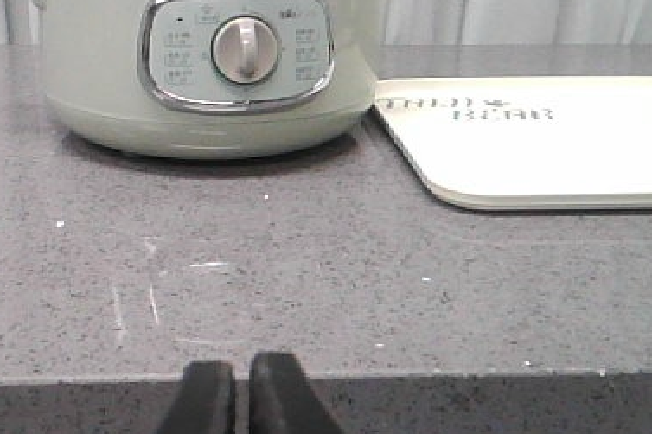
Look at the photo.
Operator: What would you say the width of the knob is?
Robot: The knob: about 3.9 cm.
